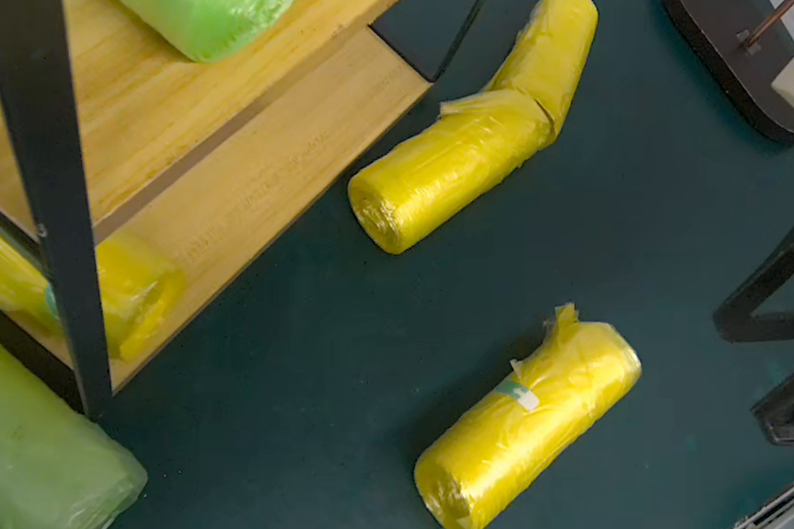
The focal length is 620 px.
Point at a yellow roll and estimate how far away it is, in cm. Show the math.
Pixel: (560, 390)
Opposite edges: (430, 512), (614, 328)
Size in pixels = √((614 - 430)² + (512 - 328)²) = 260 px
Physical size ≈ 14.2 cm
Depth = focal length × physical size / size in pixels = 620 × 14.2 / 260 = 33.9 cm
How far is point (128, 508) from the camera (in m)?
0.275
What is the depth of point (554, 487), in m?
0.370
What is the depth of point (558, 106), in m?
0.441
